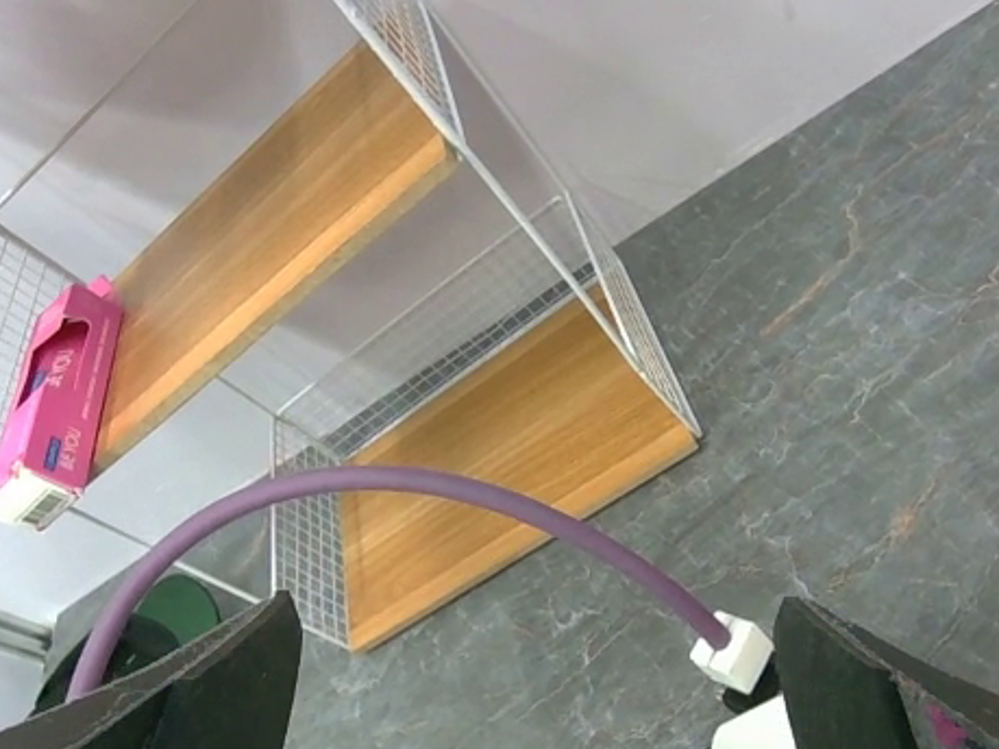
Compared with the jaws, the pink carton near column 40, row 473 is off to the left.
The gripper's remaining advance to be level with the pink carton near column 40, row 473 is 198 mm.
